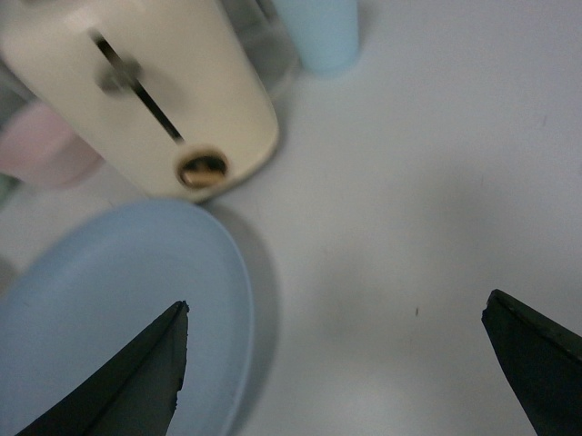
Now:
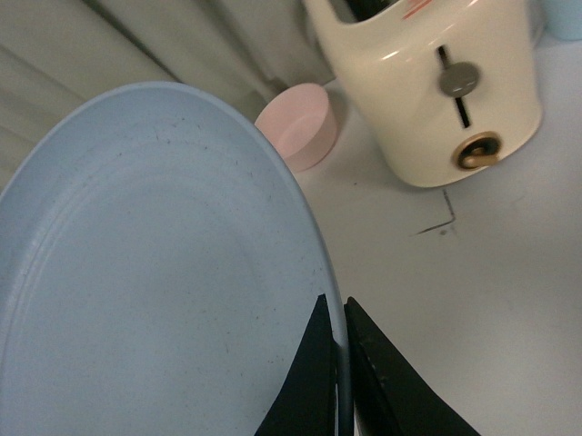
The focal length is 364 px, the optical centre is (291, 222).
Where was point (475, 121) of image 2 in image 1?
[183, 131]
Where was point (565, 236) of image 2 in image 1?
[283, 262]
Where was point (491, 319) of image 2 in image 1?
[201, 359]
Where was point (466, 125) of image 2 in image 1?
[176, 135]
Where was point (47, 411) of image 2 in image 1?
out of view
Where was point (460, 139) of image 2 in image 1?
[176, 152]
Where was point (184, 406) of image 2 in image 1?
out of view
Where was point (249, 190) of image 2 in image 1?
out of view
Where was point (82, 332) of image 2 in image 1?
out of view
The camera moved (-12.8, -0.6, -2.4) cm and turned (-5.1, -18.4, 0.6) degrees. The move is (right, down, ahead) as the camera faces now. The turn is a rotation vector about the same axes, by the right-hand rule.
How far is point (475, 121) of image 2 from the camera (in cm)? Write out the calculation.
In image 1: (183, 131)
Lens distortion: small
With the camera's turn undone = (183, 131) rotated by (5.1, 18.4, -0.6) degrees = (301, 101)
Shift in x = 301 − 475 = -174 px
Pixels from centre = 301 − 291 = 10 px
Depth = (focal length × move right − pixels from centre × move ahead) / shift = (364 × (-12.8) − 10 × (-2.4)) / (-174) = (-4659.2 − (-24)) / (-174) = -4635.2 / (-174) = 26.6 cm
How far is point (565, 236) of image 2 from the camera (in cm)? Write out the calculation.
In image 1: (283, 262)
Lens distortion: small
With the camera's turn undone = (283, 262) rotated by (5.1, 18.4, -0.6) degrees = (403, 230)
Shift in x = 403 − 565 = -162 px
Pixels from centre = 403 − 291 = 112 px
Depth = (focal length × move right − pixels from centre × move ahead) / shift = (364 × (-12.8) − 112 × (-2.4)) / (-162) = (-4659.2 − (-268.8)) / (-162) = -4390.4 / (-162) = 27.1 cm
